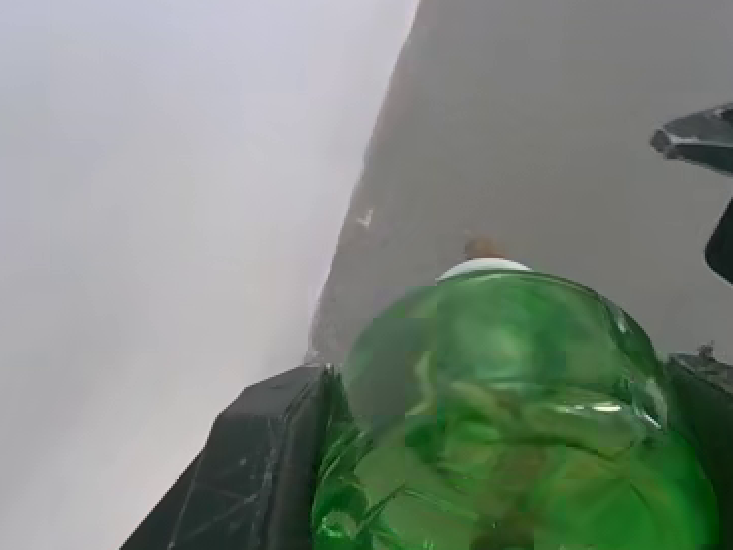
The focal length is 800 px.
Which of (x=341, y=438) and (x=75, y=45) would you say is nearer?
(x=341, y=438)

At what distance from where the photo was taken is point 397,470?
77mm

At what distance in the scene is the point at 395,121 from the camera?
2.150 ft

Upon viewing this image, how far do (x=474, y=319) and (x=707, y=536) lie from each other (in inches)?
1.32

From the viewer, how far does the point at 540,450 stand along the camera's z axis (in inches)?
2.95

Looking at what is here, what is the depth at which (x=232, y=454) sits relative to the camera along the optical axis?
75mm

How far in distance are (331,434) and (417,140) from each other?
58.7 cm

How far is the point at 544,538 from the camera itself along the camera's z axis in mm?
79

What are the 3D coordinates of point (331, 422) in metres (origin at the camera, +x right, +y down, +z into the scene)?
(-0.004, 0.017, 0.089)

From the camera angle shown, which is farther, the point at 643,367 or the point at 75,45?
the point at 75,45

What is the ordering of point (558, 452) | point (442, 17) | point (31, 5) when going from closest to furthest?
1. point (558, 452)
2. point (31, 5)
3. point (442, 17)

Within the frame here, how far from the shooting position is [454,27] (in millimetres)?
629

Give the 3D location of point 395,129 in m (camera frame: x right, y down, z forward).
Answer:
(0.025, -0.118, 0.656)

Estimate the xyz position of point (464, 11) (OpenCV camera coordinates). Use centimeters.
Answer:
(7.7, -20.5, 62.2)

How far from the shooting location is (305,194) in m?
0.550

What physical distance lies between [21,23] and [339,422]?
18.6cm

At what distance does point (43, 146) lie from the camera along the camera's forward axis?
0.250 metres

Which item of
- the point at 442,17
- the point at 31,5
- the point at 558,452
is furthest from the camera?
the point at 442,17

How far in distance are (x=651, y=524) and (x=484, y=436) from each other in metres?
0.020

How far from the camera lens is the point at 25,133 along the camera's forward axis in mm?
241

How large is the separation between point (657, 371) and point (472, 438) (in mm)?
25

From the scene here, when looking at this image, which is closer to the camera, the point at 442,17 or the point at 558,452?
the point at 558,452
